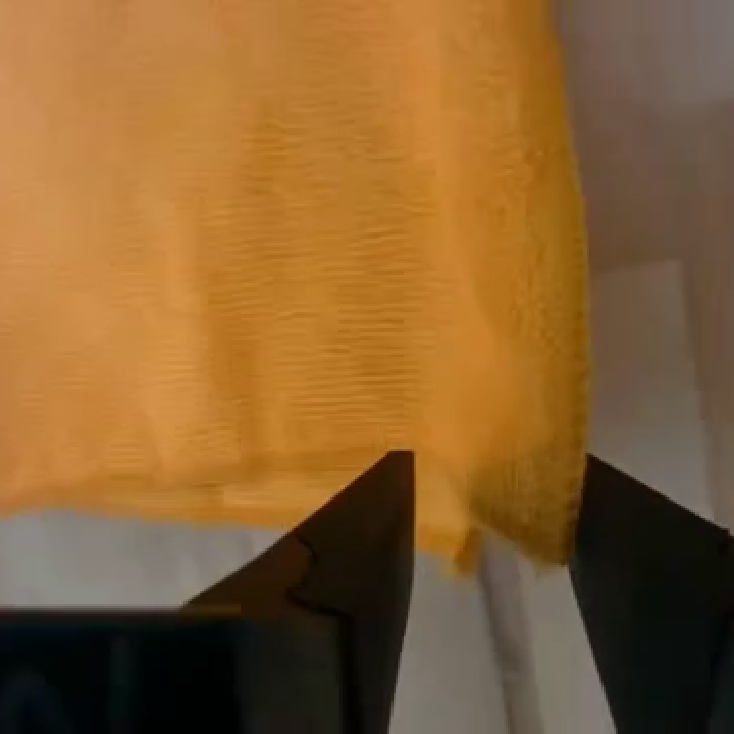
**How much lateral travel brings the tool tip in line with the orange towel @ (206, 211)? (in m) Return JSON. Count right as positive.**
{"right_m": -0.061}

**wrist view, fingers at the orange towel @ (206, 211), up or down? Return JSON.**
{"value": "up"}

**if the hand moves 0.02 m straight ahead, does it still fall short of the orange towel @ (206, 211)
Return JSON.**
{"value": true}

